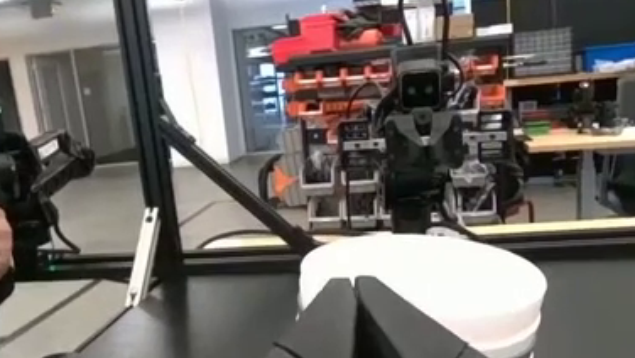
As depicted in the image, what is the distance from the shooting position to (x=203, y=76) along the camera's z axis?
5.220m

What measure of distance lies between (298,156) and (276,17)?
3039 millimetres

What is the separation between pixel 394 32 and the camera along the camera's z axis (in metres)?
2.353

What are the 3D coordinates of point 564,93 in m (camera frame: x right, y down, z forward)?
(1.440, -0.495, 3.253)

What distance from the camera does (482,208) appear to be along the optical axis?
83.40 inches

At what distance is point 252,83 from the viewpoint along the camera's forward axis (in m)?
5.255

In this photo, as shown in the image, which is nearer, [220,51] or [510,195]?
[510,195]

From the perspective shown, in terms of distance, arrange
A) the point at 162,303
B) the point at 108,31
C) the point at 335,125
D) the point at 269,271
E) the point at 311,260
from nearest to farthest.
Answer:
1. the point at 311,260
2. the point at 162,303
3. the point at 269,271
4. the point at 335,125
5. the point at 108,31

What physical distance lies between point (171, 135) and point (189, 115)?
15.122 feet

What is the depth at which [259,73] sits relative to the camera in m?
5.239

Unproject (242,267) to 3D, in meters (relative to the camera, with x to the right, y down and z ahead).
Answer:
(-0.108, 0.126, 0.769)

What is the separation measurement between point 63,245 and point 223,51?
4596 mm

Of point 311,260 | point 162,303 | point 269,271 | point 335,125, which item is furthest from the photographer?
point 335,125

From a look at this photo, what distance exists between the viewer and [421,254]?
38.5cm

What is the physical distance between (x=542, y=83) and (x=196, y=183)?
8.750 feet

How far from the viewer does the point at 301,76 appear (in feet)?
7.632

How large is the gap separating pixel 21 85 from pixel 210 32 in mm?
1825

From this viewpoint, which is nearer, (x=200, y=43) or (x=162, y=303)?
(x=162, y=303)

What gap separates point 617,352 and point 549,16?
148.02 inches

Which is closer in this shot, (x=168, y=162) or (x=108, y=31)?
(x=168, y=162)

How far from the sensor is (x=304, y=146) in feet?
7.756

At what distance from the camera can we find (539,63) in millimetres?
3336

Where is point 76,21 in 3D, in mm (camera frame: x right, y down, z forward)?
(-2198, -1438, 4950)
